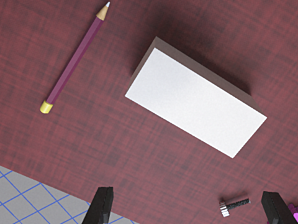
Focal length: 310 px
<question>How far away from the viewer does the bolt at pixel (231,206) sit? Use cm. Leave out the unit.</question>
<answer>30.7</answer>
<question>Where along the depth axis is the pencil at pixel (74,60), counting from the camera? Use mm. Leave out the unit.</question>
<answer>255</answer>
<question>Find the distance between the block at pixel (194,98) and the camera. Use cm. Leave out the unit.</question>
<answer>22.6</answer>
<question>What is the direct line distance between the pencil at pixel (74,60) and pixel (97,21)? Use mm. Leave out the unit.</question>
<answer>37</answer>
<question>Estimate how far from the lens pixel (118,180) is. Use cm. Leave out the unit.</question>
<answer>31.1</answer>
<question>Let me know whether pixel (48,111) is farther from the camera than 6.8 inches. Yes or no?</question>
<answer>Yes</answer>
